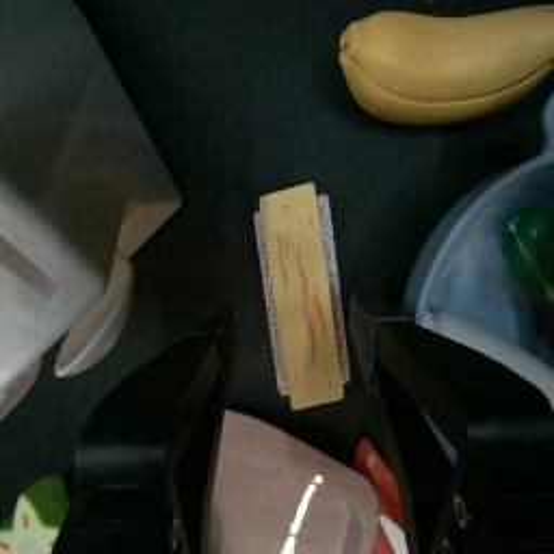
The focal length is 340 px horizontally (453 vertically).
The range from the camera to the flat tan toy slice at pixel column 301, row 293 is 6 inches.
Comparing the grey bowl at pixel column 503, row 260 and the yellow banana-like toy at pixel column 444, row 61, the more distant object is the grey bowl.
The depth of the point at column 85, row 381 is 8 inches.
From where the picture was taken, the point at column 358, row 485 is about 7 inches away.
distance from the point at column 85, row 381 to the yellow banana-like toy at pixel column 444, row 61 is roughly 9 inches
